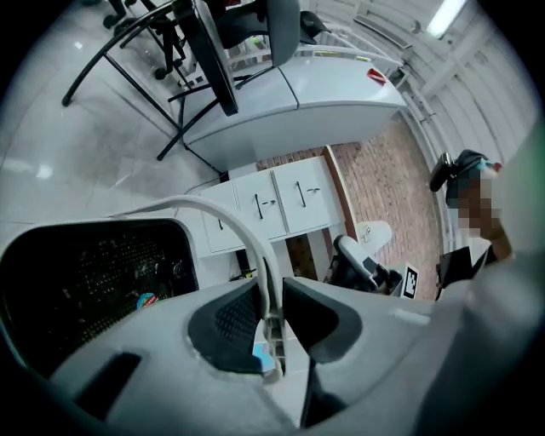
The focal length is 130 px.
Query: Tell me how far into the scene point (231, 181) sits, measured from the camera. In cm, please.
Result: 57.7 cm, roughly.
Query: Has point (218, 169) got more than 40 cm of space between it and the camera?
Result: yes
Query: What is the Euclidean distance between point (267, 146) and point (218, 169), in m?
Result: Somewhere around 0.468 m.
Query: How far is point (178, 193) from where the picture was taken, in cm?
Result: Looks like 53.6 cm.
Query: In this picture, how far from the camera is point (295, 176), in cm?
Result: 53.8 cm or so.
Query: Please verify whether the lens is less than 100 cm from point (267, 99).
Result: yes
